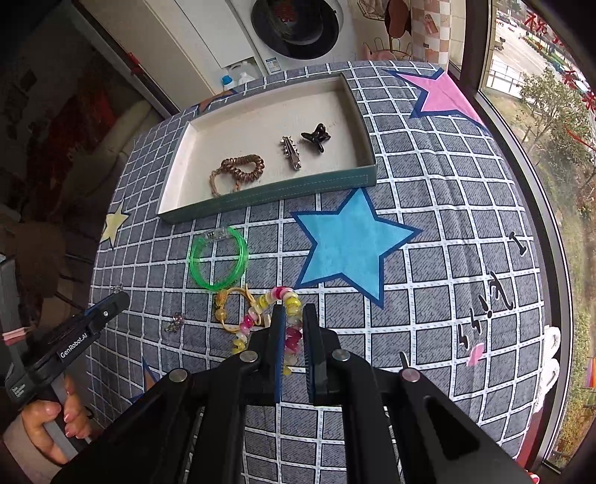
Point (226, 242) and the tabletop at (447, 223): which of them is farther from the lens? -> point (226, 242)
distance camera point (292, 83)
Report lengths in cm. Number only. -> 29.7
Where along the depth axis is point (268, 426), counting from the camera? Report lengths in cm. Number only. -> 18.9
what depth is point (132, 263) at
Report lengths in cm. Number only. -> 32.3
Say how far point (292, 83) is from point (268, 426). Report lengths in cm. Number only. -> 47.1
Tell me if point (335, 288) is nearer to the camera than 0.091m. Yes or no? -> no
